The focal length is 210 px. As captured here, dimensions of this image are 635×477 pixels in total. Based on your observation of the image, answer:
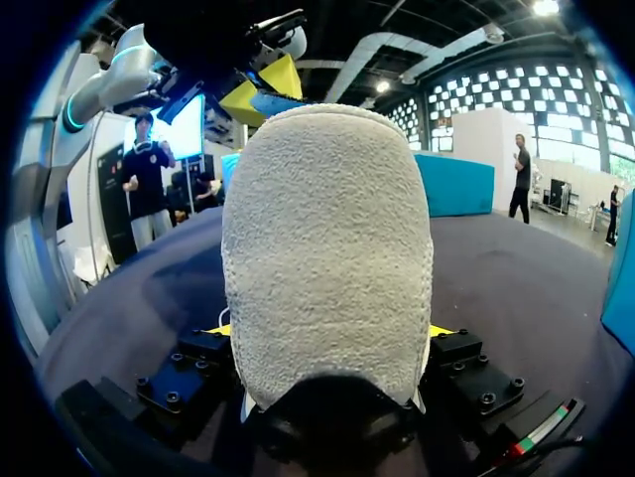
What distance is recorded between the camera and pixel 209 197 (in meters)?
3.131

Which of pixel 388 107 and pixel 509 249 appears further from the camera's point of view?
pixel 388 107

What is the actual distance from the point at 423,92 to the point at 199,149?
259.47 inches

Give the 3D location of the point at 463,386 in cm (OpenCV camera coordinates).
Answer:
(4.1, 4.4, 4.4)

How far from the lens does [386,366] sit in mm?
53

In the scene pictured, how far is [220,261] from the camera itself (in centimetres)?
26.5

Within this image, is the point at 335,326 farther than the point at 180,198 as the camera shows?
No

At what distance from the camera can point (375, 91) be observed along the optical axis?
5.397 metres

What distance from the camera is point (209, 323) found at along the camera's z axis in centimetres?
14.6

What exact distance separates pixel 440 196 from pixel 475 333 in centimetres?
37.1

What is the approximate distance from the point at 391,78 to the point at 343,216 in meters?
7.074

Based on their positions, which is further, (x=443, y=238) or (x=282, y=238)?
(x=443, y=238)

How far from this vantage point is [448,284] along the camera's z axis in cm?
18.3

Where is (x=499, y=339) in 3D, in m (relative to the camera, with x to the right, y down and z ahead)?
(0.124, 0.070, 0.104)

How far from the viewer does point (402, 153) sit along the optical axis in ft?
0.199

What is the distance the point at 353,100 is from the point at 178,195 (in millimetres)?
6316

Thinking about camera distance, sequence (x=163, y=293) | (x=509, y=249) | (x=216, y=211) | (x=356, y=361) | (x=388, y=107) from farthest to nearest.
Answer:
(x=388, y=107), (x=216, y=211), (x=509, y=249), (x=163, y=293), (x=356, y=361)

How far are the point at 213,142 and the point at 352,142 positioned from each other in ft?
20.178

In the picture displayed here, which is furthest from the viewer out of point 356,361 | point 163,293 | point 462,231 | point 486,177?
point 486,177

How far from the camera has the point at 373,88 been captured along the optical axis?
5305 mm

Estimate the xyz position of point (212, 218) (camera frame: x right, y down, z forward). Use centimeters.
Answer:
(-38.0, -8.3, 59.1)

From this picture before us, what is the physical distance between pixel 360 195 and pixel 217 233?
1.434 feet

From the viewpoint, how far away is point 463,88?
11.569ft
